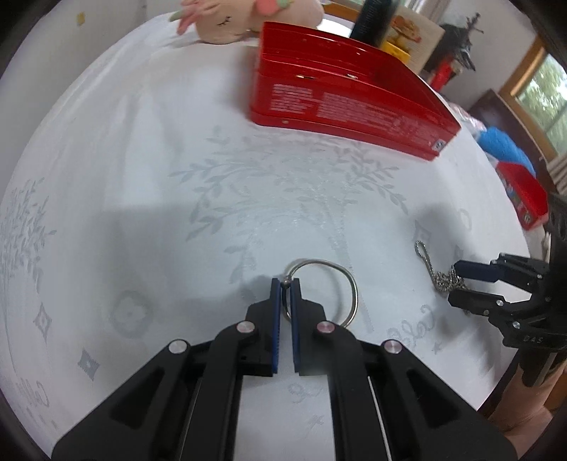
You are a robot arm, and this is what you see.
The depth at the spot at column 399, row 326 is 0.13 metres.
The spot at column 112, row 161 is at a depth of 0.14 metres.
The spot at column 171, row 114 is at a depth of 0.18 metres.
Seen from the camera, the spot at column 355, row 257 lies at a depth of 0.15 metres.
Of the two, the spot at column 237, row 257 and the spot at column 253, row 179, the farther is the spot at column 253, row 179.
The distance between the lens and the spot at column 265, row 121 is 0.19 metres.
A string stretched from the spot at column 171, row 114 to the spot at column 112, row 161 would measure 0.08 metres.
